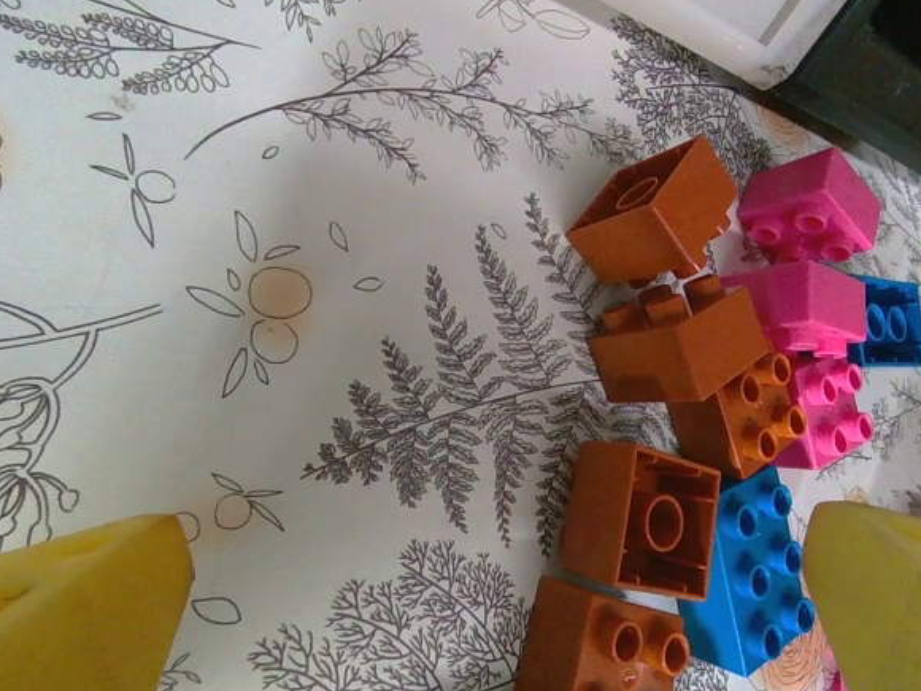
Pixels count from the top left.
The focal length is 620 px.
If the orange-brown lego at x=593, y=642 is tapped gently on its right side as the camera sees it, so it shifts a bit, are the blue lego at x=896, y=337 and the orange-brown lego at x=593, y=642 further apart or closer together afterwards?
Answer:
further apart
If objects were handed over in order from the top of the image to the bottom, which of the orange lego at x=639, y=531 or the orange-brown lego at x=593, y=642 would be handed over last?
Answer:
the orange-brown lego
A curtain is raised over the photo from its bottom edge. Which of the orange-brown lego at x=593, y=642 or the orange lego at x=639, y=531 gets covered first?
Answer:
the orange-brown lego
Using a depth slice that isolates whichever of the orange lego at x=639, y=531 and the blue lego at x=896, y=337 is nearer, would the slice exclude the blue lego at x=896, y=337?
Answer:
yes
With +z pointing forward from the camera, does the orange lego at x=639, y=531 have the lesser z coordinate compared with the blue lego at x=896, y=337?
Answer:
yes
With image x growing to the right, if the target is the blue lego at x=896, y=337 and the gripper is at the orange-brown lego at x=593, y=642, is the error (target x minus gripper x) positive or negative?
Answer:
positive
